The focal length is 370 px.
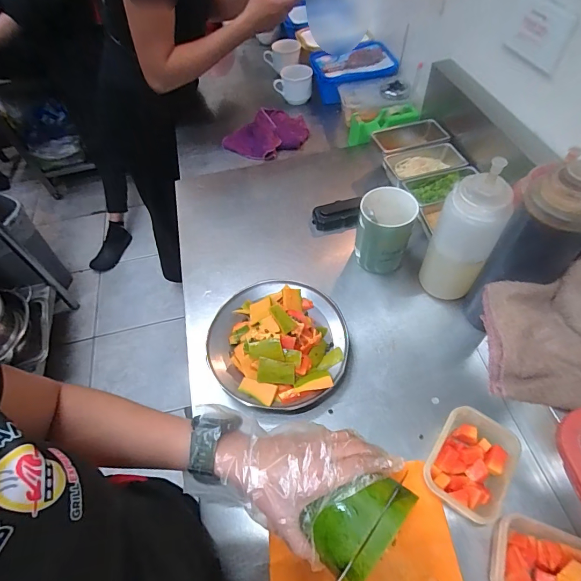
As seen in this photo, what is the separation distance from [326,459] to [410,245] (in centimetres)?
45.4

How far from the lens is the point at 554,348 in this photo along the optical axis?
0.416m

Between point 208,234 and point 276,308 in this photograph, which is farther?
point 208,234

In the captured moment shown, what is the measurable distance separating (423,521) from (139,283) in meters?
1.566

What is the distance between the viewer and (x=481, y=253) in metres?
0.491

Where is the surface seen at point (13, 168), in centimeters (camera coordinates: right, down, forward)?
(-154.5, -68.2, 205.8)

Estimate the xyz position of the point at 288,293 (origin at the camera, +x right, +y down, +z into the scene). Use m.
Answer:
(-0.004, 0.005, 0.584)

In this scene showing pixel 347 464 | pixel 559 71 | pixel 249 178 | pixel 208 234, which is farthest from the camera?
pixel 249 178

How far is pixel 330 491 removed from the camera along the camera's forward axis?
1.158ft

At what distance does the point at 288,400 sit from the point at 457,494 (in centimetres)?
21.7

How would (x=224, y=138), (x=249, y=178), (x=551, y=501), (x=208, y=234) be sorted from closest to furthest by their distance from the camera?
(x=551, y=501) → (x=208, y=234) → (x=249, y=178) → (x=224, y=138)

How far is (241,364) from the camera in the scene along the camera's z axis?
1.708 feet

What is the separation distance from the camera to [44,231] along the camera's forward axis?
1.777 m

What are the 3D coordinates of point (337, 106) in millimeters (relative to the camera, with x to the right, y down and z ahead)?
(118, -464, 929)

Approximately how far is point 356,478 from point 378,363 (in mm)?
209

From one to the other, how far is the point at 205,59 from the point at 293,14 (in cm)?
39.0

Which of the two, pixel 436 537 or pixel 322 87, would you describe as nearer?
pixel 436 537

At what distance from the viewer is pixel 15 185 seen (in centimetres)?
196.9

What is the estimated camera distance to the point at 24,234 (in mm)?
1357

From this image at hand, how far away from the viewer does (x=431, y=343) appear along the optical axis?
1.804 ft

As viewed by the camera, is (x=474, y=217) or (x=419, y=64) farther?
(x=419, y=64)

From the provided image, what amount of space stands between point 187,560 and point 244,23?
0.926 meters

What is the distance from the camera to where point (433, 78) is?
30.62 inches
